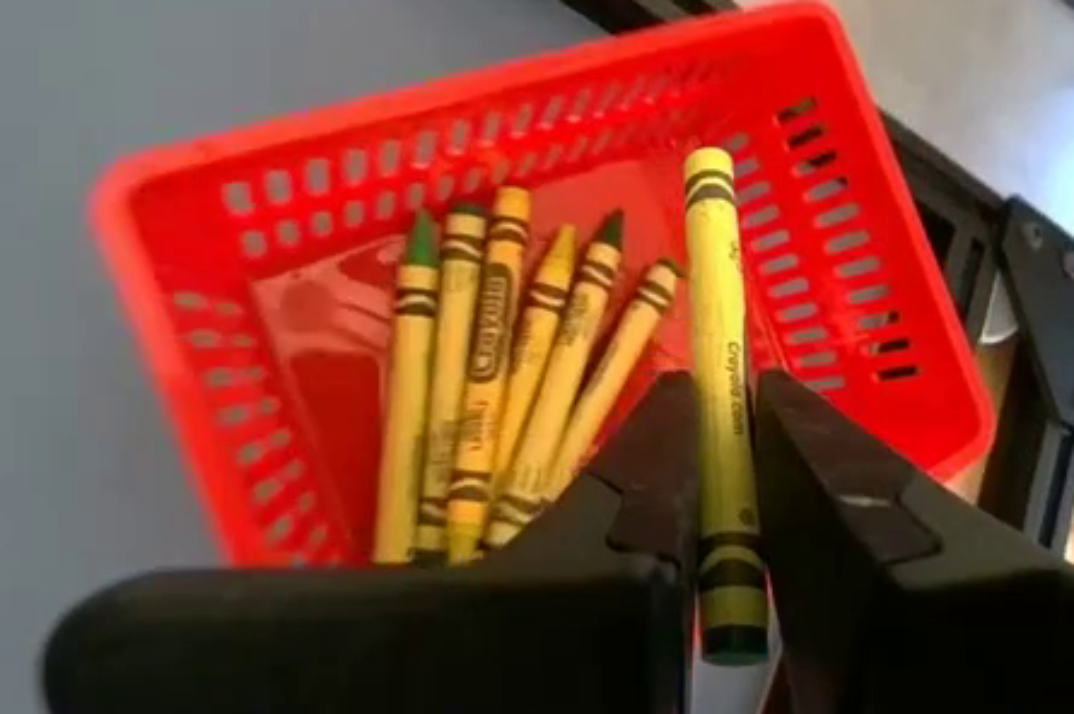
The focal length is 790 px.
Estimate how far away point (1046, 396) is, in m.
0.248
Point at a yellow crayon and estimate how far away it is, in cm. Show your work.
Position in the image: (648, 305)
Endpoints: (551, 479), (671, 264)
Span in pixels = √((671 - 551)² + (479 - 264)²) = 246 px
Real span ≈ 6.4 cm
Distance = focal length · real span / span in pixels = 790 · 6.4 / 246 = 20.6 cm
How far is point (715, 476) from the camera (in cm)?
9.7
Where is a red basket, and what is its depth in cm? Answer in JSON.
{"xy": [252, 218], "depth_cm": 15.1}
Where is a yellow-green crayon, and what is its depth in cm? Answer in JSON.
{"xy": [734, 601], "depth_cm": 8.8}
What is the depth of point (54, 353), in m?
0.160
